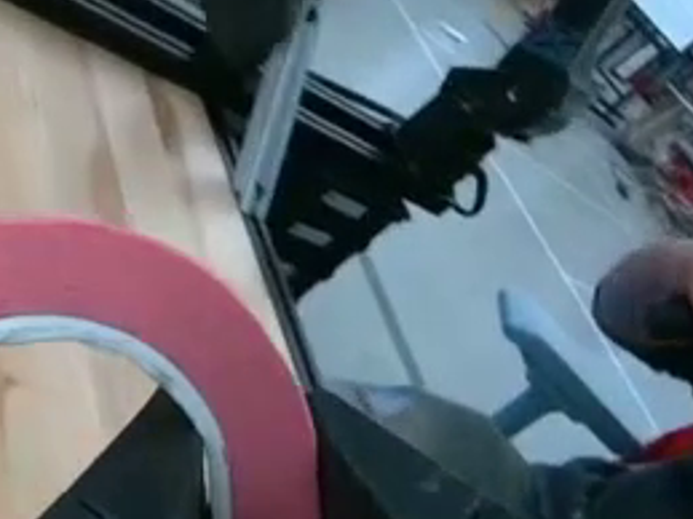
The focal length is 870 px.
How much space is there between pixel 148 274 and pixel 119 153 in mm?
388

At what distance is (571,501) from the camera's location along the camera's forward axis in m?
0.859

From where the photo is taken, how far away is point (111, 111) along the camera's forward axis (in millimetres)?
473

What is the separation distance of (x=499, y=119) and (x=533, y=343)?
32.0 centimetres

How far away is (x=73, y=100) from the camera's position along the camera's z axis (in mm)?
448

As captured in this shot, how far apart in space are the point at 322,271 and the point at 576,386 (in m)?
0.350

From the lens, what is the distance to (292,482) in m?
0.085

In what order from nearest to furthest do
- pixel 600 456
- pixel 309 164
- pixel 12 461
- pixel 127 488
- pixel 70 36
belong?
1. pixel 127 488
2. pixel 12 461
3. pixel 70 36
4. pixel 309 164
5. pixel 600 456

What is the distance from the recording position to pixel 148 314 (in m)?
0.080

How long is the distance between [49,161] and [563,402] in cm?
68.0

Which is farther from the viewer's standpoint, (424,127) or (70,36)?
(424,127)

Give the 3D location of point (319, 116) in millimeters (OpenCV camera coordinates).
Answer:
(-22, -104, 639)

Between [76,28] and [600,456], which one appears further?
[600,456]

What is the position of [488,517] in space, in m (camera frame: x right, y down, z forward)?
(0.011, 0.021, 0.074)

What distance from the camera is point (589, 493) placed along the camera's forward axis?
34.14 inches

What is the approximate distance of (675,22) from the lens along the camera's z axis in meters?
3.826

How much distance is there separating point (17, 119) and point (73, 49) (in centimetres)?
9.9

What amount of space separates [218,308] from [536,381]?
899 millimetres

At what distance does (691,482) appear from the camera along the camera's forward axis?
811mm

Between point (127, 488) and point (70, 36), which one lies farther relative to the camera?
point (70, 36)

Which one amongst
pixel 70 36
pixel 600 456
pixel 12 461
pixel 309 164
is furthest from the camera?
pixel 600 456

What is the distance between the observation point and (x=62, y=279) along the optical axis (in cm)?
7.9

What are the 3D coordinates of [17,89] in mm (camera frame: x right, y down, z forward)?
(-165, -86, 416)
